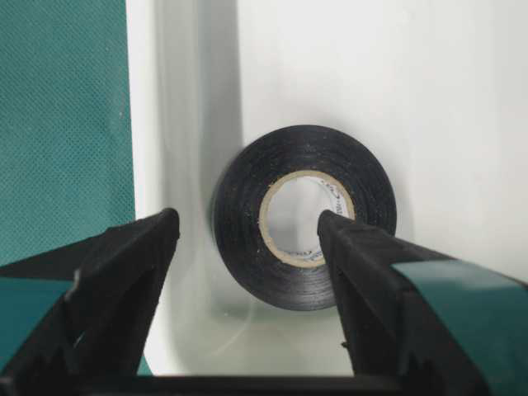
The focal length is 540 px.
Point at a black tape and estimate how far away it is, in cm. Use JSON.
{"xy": [305, 144], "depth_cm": 20.3}
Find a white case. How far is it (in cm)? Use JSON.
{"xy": [413, 83], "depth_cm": 22.9}
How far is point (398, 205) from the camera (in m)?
0.229
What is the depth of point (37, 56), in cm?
20.7
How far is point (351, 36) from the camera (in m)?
0.220
